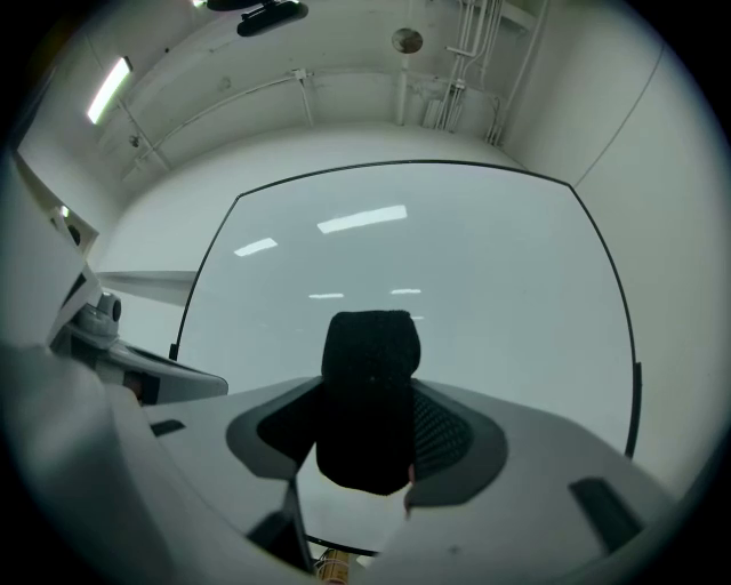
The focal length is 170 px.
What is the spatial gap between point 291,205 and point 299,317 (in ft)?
1.061

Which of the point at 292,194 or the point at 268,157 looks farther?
the point at 268,157

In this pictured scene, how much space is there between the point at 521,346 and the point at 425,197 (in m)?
0.345

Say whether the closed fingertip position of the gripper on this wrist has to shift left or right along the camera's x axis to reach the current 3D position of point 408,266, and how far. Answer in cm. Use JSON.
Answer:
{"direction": "right", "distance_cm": 7.7}

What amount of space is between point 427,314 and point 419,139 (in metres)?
1.480

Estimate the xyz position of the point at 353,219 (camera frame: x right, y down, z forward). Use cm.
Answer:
(-2.9, -15.4, 35.3)

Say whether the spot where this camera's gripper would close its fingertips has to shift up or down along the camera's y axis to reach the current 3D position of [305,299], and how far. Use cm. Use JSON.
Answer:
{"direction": "up", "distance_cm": 3.8}

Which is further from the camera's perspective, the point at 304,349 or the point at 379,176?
the point at 379,176

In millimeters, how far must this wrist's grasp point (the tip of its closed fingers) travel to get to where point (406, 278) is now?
201

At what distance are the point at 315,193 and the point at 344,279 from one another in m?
0.291

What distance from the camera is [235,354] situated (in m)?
0.281

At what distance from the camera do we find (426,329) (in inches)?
9.52

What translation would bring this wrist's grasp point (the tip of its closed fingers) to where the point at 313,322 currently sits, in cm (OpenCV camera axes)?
(-8.2, -0.1, 17.1)

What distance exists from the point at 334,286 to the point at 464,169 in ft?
1.511

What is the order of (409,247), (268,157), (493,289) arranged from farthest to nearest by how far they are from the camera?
(268,157) → (409,247) → (493,289)

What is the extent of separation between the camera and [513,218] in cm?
29.0

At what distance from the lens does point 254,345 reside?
0.282 metres

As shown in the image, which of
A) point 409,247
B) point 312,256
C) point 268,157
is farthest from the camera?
point 268,157

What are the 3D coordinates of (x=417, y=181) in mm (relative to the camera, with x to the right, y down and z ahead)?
(125, -272, 374)

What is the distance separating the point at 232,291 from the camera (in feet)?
1.129

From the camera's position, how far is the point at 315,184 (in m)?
0.440

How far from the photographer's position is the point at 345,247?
326 millimetres

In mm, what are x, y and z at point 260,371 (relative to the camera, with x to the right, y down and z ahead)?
(-186, 142, 260)

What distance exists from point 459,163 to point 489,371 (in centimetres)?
51.6

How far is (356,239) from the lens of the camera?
329 millimetres

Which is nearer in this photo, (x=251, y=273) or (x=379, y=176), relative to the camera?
(x=251, y=273)

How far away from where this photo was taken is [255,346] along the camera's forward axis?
0.280m
